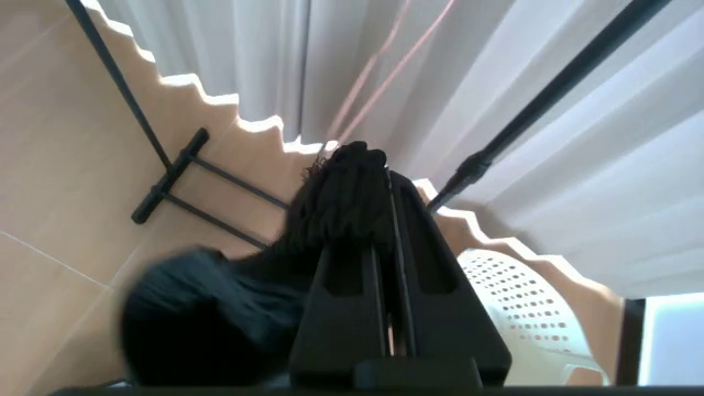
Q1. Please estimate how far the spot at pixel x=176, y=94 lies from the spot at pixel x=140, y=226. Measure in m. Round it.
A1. 0.5m.

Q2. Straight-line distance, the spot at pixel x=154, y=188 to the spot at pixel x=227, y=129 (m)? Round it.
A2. 0.3m.

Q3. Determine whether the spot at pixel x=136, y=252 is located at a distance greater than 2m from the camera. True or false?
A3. False.

